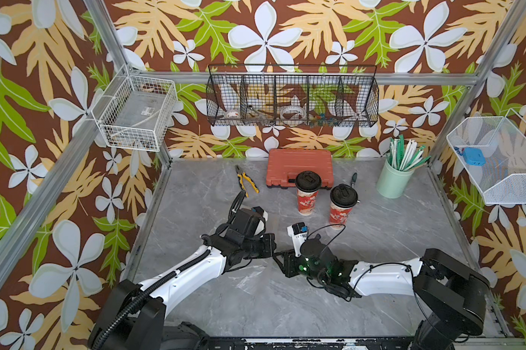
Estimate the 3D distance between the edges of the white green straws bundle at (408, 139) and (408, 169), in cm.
11.1
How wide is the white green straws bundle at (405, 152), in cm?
12.7
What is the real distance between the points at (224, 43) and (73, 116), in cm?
47.8
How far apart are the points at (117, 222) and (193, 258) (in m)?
0.517
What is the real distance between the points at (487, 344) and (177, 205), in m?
1.111
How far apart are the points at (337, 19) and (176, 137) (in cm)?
77.2
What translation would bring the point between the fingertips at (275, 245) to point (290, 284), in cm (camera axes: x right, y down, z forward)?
4.5, 12.6, 1.6
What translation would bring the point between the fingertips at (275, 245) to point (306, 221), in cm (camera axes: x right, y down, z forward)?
10.9, -5.7, 17.3
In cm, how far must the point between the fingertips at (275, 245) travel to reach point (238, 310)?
22.0
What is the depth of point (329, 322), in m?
0.815
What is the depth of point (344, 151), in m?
1.248
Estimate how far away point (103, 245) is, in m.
0.840
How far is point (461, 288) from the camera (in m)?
0.481
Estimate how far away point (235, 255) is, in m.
0.624
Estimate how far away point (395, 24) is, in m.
0.837
